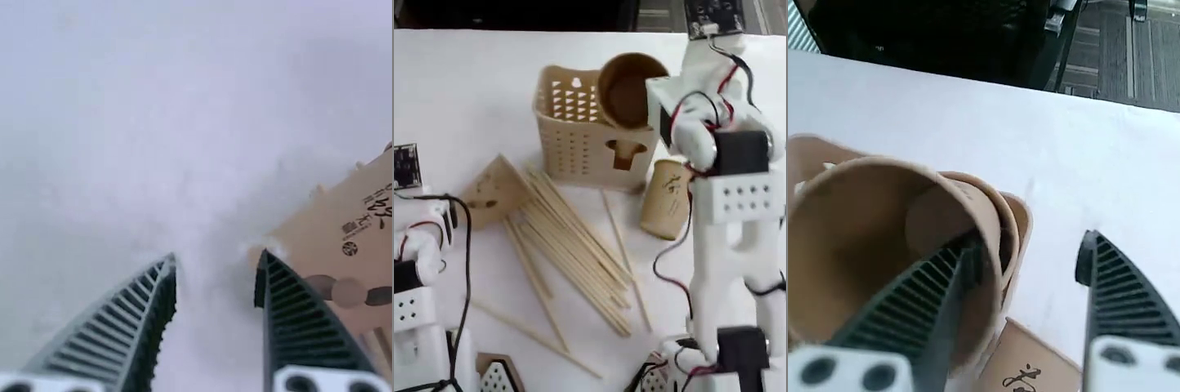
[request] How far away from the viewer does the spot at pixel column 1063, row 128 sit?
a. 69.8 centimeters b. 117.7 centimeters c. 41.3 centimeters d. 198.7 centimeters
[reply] c
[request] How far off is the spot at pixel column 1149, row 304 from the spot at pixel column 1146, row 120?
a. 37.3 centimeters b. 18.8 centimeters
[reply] a
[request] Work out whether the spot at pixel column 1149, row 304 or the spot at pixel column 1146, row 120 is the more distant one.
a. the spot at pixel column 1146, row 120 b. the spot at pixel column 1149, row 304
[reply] a
